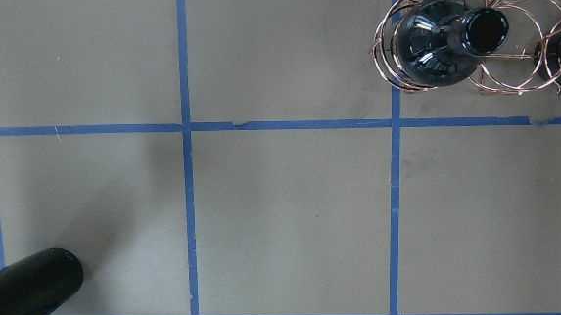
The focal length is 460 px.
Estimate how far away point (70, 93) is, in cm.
53.5
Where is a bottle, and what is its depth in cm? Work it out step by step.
Location: (441, 55)
Endpoints: (417, 4), (475, 67)
Apparent size = √((475 − 417)² + (67 − 4)²) = 86 px
Physical size ≈ 6.9 cm
Depth = focal length × physical size ÷ apparent size = 460 × 6.9 ÷ 86 = 36.9 cm
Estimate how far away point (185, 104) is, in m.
0.533
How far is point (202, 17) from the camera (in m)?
0.520
